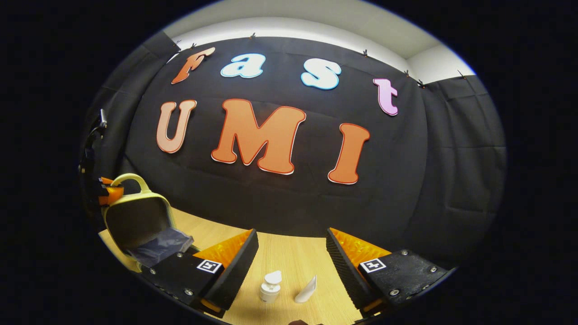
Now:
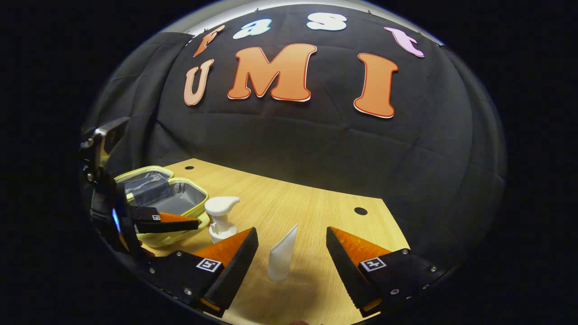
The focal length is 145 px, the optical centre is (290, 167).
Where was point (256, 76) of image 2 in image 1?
[244, 140]
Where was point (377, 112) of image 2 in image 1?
[345, 180]
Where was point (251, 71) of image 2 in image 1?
[239, 133]
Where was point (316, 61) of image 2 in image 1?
[303, 131]
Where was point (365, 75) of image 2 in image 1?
[341, 147]
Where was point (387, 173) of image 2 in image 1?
[349, 222]
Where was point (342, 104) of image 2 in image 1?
[319, 175]
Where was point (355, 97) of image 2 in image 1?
[329, 170]
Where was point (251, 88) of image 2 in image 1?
[237, 154]
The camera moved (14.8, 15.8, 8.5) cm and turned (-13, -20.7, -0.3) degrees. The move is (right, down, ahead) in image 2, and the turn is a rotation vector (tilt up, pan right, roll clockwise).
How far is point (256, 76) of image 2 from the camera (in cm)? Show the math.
In image 1: (244, 140)
Lens distortion: too large to triangulate
Depth ≈ 45.4 cm
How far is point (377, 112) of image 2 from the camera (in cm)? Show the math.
In image 1: (345, 180)
Lens distortion: too large to triangulate
Depth ≈ 40.8 cm
